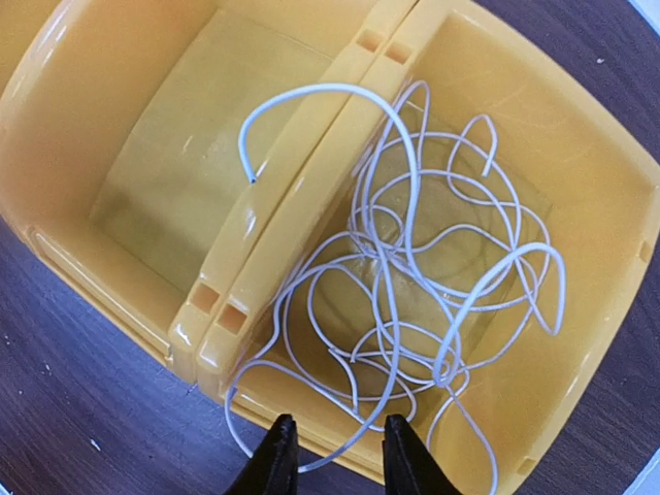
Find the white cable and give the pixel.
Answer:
(433, 268)

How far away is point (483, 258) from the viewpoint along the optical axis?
16.8 cm

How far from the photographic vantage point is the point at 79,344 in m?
0.171

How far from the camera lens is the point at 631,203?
0.331ft

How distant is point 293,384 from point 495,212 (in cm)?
12.9

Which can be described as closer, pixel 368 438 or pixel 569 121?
pixel 569 121

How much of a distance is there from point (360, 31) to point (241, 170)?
0.317 ft

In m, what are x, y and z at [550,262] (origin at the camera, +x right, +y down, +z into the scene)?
(0.101, 0.008, 0.143)

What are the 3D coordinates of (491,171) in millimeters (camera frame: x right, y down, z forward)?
(81, -38, 166)

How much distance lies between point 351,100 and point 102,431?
0.789 feet

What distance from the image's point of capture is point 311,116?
90mm

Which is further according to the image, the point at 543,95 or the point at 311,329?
the point at 311,329

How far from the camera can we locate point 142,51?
5.29 inches

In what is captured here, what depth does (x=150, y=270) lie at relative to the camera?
16.4cm

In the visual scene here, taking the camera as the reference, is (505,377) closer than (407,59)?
No

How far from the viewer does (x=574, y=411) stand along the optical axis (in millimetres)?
173

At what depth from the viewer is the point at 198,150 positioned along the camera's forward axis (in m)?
0.166

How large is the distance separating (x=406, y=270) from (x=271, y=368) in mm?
77
